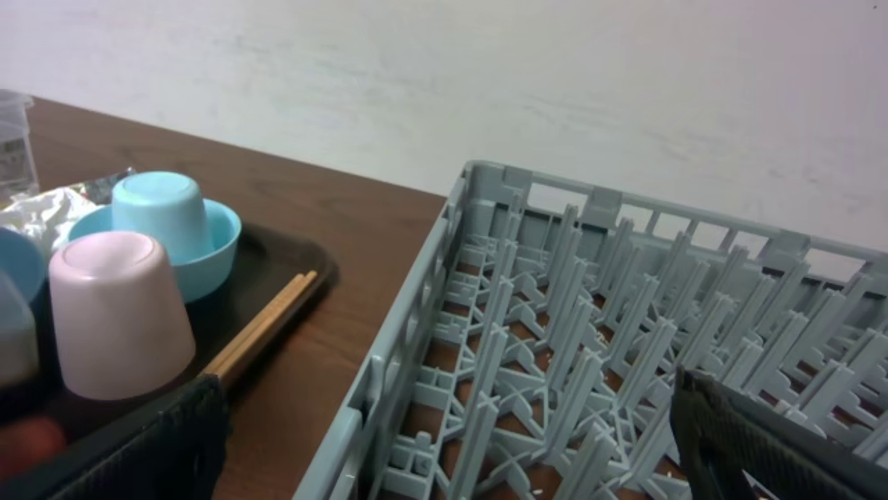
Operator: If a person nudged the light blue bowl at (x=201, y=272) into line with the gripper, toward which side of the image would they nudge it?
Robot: Right.
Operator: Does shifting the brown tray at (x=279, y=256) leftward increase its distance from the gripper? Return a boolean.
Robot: True
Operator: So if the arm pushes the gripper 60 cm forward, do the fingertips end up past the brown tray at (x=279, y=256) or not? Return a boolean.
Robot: True
